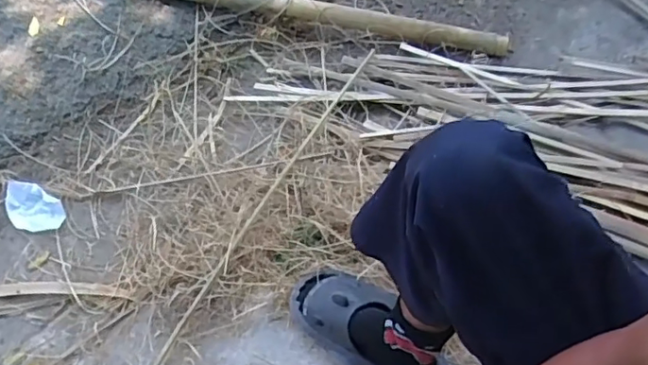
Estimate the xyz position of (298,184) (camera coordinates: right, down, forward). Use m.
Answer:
(-0.051, 0.005, 1.104)

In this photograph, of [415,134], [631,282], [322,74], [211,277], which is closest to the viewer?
[631,282]

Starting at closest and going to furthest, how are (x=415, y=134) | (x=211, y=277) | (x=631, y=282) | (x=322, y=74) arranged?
(x=631, y=282)
(x=211, y=277)
(x=415, y=134)
(x=322, y=74)

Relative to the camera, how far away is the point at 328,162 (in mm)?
1133

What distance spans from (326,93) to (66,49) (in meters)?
0.619

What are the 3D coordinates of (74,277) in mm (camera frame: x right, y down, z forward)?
(-473, 180, 1061)

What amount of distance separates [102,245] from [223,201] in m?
0.251

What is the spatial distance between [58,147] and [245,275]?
1.744 ft

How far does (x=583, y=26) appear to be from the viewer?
135.9 centimetres

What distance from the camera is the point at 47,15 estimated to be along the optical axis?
1360 millimetres

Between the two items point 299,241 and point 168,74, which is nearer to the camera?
point 299,241

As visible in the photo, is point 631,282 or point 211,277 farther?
point 211,277

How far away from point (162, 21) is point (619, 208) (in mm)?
1093

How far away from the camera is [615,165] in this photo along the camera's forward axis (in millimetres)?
1092

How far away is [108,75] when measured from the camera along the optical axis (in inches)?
50.25

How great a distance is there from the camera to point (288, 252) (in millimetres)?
1051

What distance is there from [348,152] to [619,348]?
748 mm

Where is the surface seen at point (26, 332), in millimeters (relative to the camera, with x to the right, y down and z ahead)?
(-536, 270, 1011)

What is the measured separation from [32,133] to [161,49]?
341mm

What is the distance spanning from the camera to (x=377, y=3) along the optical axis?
1.443 metres

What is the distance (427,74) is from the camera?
1283mm

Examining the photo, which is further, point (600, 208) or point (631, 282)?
point (600, 208)

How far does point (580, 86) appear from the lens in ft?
4.026
